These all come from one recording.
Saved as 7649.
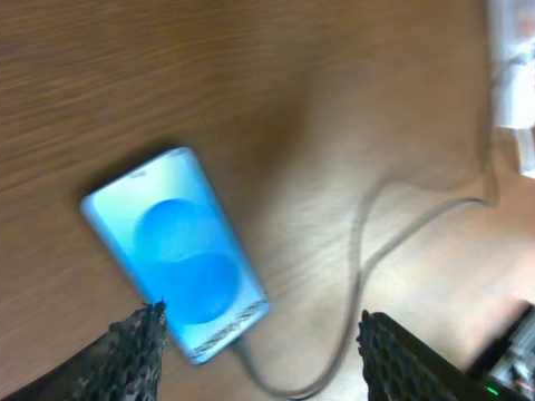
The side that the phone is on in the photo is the left.
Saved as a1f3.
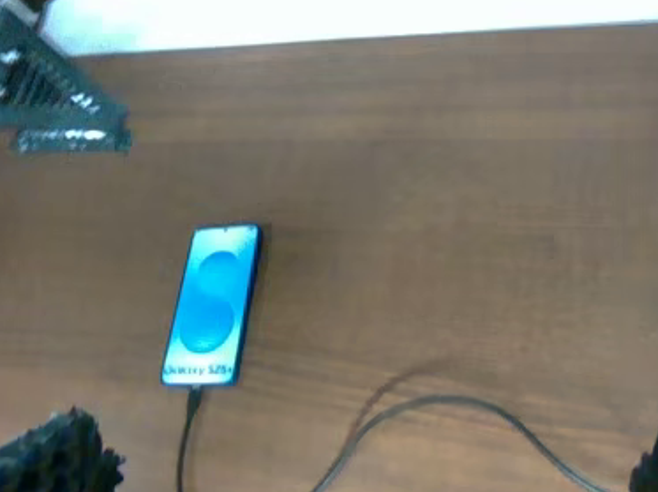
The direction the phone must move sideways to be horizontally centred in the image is right.
